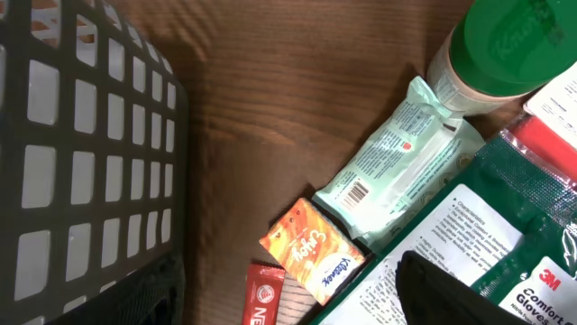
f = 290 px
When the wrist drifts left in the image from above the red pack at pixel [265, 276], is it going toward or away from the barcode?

away from

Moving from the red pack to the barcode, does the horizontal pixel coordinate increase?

yes

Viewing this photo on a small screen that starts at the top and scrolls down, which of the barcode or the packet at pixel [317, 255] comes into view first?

the barcode

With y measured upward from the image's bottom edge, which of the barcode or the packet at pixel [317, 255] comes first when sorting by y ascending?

the packet

